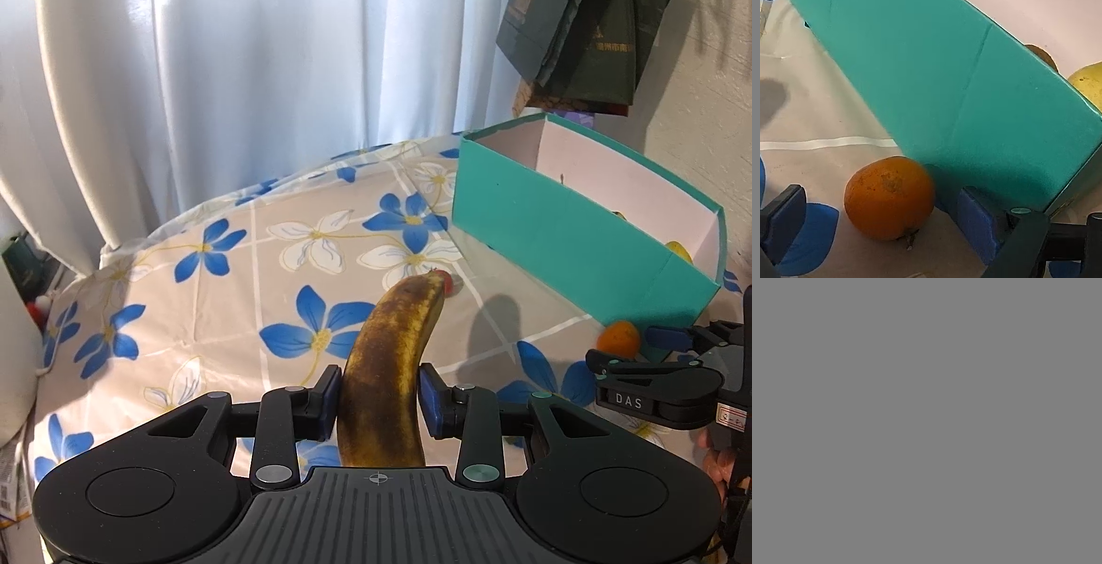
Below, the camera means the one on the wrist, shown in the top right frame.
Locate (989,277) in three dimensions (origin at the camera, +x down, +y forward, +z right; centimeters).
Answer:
(2.7, 6.8, 1.2)

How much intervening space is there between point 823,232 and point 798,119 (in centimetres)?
7.7

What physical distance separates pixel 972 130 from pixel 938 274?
0.244 ft

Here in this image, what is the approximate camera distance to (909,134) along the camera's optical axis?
20.2 cm

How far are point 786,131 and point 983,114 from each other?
125 millimetres

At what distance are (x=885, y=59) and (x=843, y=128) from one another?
0.177ft

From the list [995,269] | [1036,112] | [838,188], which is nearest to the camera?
[995,269]

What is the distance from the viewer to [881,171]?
162mm

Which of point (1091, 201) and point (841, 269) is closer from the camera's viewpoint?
point (841, 269)

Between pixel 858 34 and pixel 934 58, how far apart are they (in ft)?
0.24

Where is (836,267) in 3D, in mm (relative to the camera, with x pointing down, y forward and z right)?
(63, 167, -43)

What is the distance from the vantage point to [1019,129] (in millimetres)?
132

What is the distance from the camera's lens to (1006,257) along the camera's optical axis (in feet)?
0.25

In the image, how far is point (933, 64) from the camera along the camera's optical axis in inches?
6.22

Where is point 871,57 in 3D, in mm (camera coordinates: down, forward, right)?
(-46, 203, -33)

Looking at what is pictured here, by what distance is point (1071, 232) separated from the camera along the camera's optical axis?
89 millimetres

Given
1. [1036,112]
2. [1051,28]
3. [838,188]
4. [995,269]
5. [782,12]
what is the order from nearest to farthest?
[995,269] < [1036,112] < [838,188] < [782,12] < [1051,28]

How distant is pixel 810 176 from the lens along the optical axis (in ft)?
0.64

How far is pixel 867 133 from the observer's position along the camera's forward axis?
0.22 metres

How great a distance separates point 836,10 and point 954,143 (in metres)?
0.12

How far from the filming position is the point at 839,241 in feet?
0.57

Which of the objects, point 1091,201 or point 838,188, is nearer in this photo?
point 838,188
